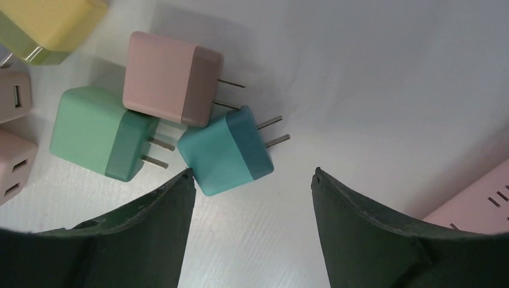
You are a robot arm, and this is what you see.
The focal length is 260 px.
(1) Please say if the green plug at (103, 139) is on the left or right of the tool.
Solution: Left.
(2) What left-right shift would put the TCP in line with the teal plug at (223, 148)?
Solution: 1.7 centimeters left.
(3) How far does the hand need to go straight ahead to be even with the teal plug at (223, 148)?
Solution: About 0.8 centimeters.
(4) How far forward is the green plug at (103, 139), measured from the fingertips along where the gripper points?
Solution: About 0.8 centimeters.
